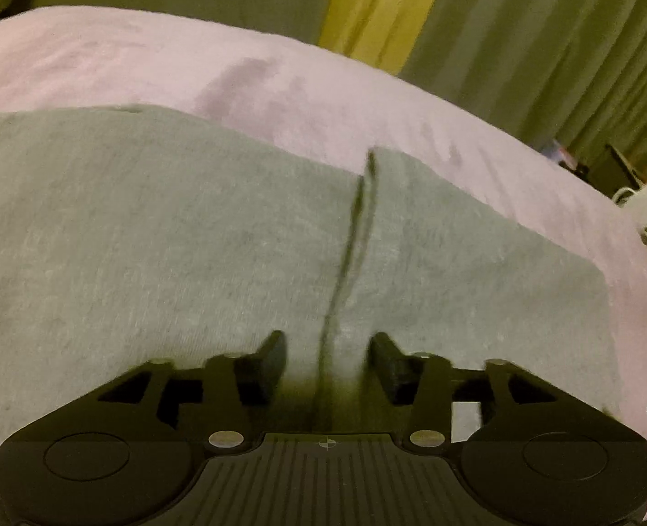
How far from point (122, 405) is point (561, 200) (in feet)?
1.695

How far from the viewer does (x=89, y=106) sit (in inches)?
8.09

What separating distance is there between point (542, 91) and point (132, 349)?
4.945ft

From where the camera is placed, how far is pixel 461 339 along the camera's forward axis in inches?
6.84

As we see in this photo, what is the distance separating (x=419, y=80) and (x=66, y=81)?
117.7cm

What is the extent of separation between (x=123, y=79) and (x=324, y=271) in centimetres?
25.3

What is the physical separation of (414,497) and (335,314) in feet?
0.351

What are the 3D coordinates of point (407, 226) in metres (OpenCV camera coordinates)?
(0.045, -0.020, 0.181)

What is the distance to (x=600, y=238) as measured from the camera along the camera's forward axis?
39.1 centimetres

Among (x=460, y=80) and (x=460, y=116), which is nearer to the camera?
(x=460, y=116)

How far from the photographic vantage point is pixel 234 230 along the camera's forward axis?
167 mm

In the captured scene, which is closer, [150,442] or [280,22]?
[150,442]

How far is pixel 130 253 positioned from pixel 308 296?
8.9 centimetres

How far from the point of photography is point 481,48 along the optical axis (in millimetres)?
969

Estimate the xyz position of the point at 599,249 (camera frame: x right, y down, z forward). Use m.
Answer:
(0.390, -0.020, 0.369)

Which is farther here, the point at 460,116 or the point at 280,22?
the point at 280,22

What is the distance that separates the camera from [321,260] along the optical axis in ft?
0.553

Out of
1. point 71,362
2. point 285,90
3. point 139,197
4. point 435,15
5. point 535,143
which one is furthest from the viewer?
point 535,143

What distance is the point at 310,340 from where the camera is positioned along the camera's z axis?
0.147 m

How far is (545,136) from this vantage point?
117.4 cm

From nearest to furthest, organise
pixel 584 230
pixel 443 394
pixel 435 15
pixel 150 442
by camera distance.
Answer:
pixel 150 442, pixel 443 394, pixel 584 230, pixel 435 15

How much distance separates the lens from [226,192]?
0.564ft

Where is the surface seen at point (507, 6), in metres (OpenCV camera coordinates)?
(0.632, -0.900, 0.809)
